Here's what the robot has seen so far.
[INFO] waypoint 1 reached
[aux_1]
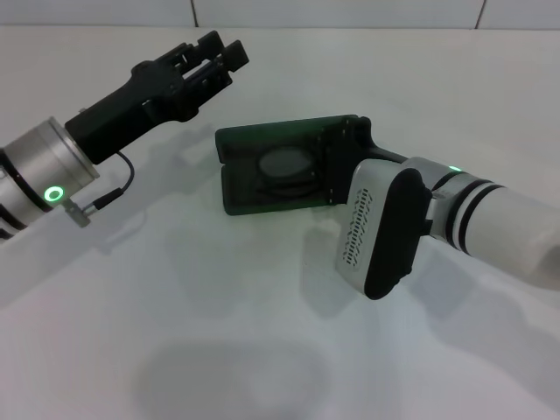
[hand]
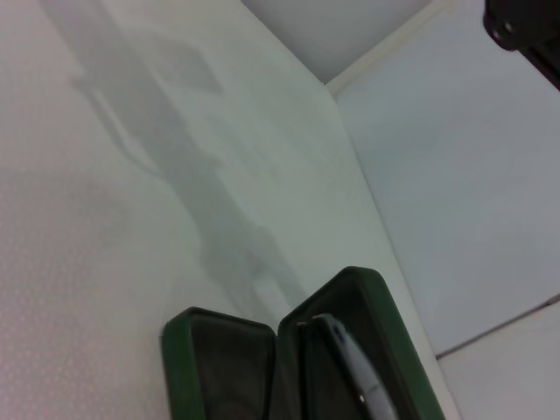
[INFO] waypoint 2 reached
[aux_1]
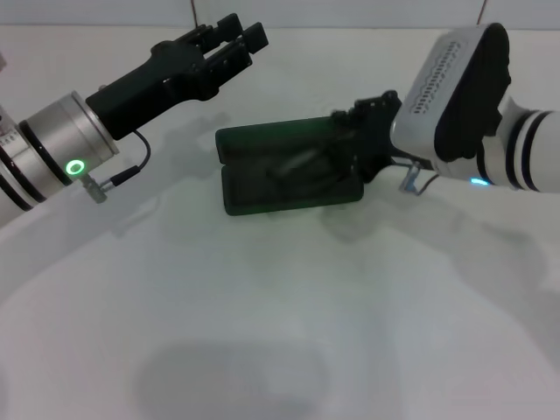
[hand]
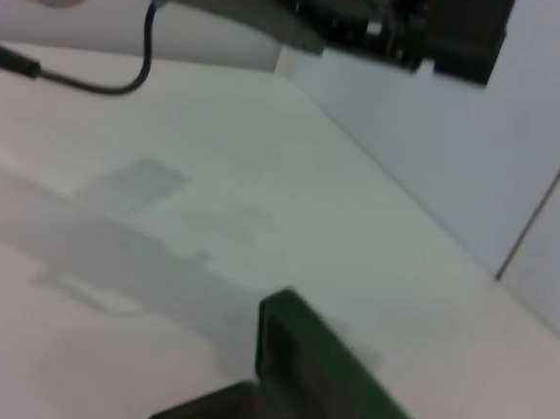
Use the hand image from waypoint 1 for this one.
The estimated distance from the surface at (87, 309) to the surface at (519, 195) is 38.6 centimetres.
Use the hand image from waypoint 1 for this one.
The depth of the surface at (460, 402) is 42.6 centimetres.
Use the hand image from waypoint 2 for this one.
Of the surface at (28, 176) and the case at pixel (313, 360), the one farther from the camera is the surface at (28, 176).
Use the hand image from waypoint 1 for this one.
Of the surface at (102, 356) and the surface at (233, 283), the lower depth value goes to the surface at (102, 356).
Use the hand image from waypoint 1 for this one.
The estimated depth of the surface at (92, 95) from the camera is 25.6 centimetres.
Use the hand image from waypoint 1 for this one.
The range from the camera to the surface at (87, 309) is 18.8 centimetres.
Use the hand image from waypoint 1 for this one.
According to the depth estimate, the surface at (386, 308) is 21.2 centimetres from the camera.
